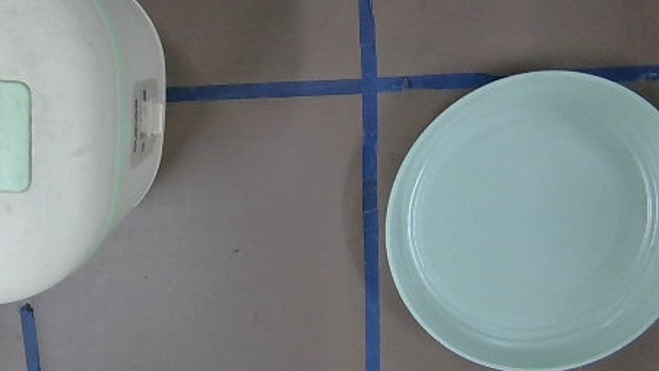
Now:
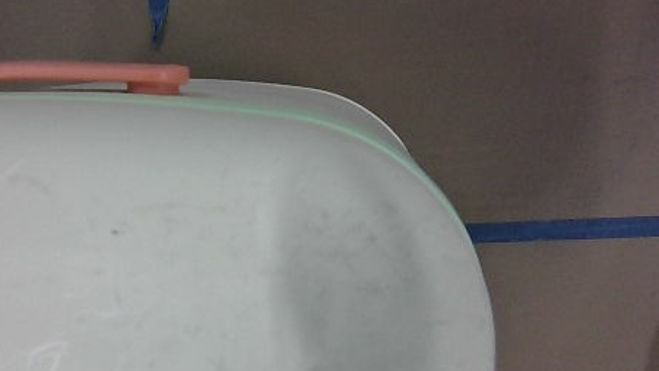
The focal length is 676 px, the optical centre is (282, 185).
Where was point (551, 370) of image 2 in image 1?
[276, 197]
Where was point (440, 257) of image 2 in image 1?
[58, 0]
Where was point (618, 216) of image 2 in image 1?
[316, 79]
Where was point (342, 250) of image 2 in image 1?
out of view
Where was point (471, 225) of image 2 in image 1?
[213, 86]
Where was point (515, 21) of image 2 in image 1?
out of view
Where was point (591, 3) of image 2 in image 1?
out of view
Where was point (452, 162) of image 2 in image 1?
[197, 38]
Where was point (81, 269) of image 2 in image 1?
out of view
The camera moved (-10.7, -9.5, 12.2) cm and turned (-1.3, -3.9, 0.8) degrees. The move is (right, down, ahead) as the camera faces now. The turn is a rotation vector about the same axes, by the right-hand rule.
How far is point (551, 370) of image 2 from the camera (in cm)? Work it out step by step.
In image 1: (276, 197)
Lens distortion: small
With the camera's turn undone = (276, 197) rotated by (1.3, 3.9, -0.8) degrees = (322, 181)
Disparity in x = 322 - 551 = -229 px
Pixels from centre = 322 - 282 = 40 px
Depth = (focal length * move right - pixels from centre * move ahead) / disparity = (676 * (-10.7) - 40 * 12.2) / (-229) = (-7233.2 - 488) / (-229) = -7721.2 / (-229) = 33.7 cm
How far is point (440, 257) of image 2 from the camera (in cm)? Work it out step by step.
In image 1: (58, 0)
Lens distortion: small
With the camera's turn undone = (58, 0) rotated by (1.3, 3.9, -0.8) degrees = (104, -10)
Disparity in x = 104 - 440 = -336 px
Pixels from centre = 104 - 282 = -178 px
Depth = (focal length * move right - pixels from centre * move ahead) / disparity = (676 * (-10.7) - (-178) * 12.2) / (-336) = (-7233.2 - (-2171.6)) / (-336) = -5061.6 / (-336) = 15.1 cm
